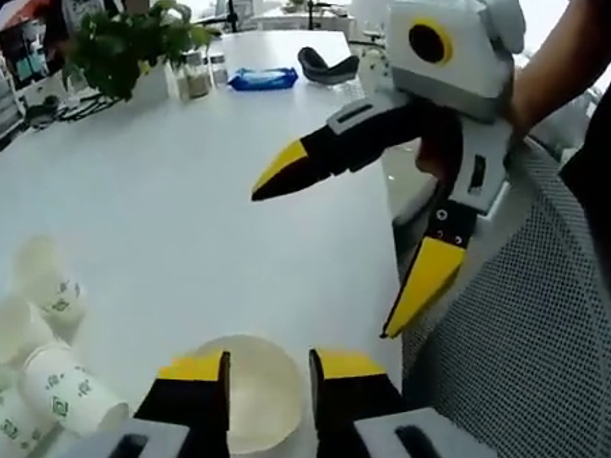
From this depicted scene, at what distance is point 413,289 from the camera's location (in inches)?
5.04

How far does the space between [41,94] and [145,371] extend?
3.250 meters

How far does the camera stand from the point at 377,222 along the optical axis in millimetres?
348

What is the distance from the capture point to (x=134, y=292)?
0.265 m

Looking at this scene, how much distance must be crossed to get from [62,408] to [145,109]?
71.5cm

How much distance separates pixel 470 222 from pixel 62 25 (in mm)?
1787

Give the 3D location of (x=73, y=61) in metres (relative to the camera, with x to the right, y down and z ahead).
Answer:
(-0.557, -0.416, 0.438)

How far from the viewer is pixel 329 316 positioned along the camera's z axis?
26.3 centimetres

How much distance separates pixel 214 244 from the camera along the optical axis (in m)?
0.318

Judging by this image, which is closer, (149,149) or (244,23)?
(149,149)

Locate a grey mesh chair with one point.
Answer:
(530,339)

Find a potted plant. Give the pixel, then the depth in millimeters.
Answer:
(140, 41), 465 millimeters

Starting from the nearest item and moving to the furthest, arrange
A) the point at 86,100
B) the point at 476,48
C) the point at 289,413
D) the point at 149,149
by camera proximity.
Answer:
the point at 476,48, the point at 289,413, the point at 149,149, the point at 86,100

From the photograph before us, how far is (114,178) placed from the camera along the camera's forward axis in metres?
0.406

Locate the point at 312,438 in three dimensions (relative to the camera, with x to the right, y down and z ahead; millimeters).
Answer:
(12, 167, 185)

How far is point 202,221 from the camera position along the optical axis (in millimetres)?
342

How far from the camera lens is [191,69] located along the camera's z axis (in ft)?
2.024

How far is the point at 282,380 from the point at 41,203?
53.0cm

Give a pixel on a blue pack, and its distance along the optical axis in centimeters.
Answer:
(262, 79), 65.8 centimeters

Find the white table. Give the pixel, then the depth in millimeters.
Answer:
(164, 217), 344 millimeters

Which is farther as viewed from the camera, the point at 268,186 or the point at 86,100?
the point at 86,100
